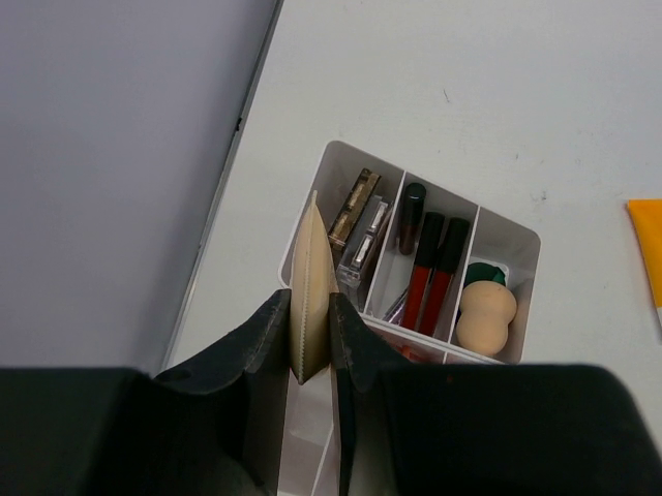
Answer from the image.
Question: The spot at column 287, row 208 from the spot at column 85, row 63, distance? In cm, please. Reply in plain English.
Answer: About 18.7 centimeters apart.

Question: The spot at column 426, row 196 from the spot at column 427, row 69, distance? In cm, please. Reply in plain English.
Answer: About 20.1 centimeters apart.

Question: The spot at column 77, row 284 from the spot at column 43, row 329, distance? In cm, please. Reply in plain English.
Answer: About 3.5 centimeters apart.

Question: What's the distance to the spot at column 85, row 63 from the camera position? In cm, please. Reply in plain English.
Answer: Roughly 25.1 centimeters.

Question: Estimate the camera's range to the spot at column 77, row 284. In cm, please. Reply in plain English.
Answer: Looks like 27.6 centimeters.

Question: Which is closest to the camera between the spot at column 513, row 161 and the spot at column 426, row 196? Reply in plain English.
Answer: The spot at column 426, row 196.

